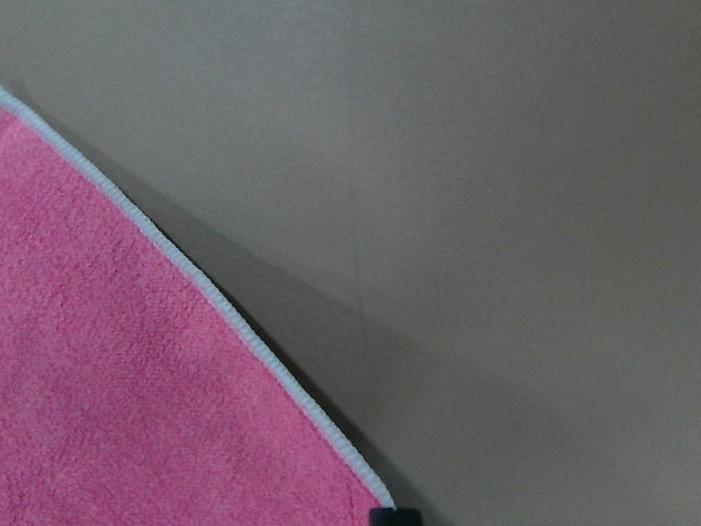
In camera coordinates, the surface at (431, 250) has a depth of 0.192 metres.
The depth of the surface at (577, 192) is 0.182 metres.
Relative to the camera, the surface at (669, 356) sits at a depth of 0.179 metres.
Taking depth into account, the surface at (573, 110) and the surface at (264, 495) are 0.182 metres apart.
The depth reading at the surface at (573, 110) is 0.181 metres.
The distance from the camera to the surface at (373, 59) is 0.192 metres.
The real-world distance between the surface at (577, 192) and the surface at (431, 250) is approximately 0.055 metres.
